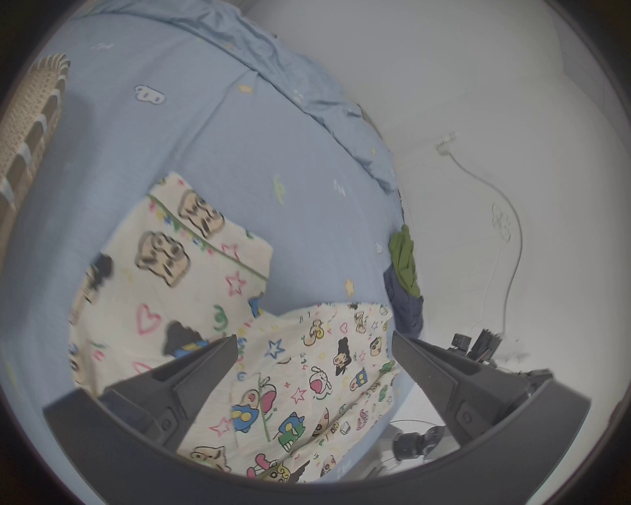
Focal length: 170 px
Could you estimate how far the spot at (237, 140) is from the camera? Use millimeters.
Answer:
about 211 millimeters
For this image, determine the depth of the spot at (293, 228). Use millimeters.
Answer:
about 260 millimeters
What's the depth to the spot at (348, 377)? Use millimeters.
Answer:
about 268 millimeters
